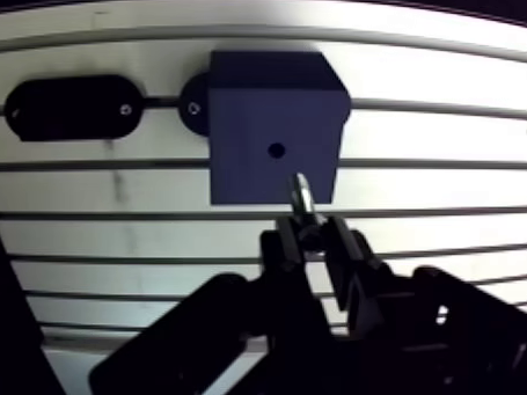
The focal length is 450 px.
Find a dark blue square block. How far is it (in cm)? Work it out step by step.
Pixel: (258, 101)
Endpoints: (210, 127), (342, 127)
Apparent span = 342 - 210 = 132 px
True span: about 7.3 cm
Distance from the camera = focal length * true span / apparent span = 450 * 7.3 / 132 = 24.9 cm
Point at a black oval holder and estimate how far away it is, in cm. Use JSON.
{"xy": [73, 105], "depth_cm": 28.9}
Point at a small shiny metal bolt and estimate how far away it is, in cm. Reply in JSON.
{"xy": [301, 192], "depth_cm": 19.9}
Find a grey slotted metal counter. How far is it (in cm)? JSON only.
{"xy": [460, 131], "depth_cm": 31.9}
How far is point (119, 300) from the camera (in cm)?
41.8
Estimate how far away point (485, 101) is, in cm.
30.3
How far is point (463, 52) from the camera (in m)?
0.284
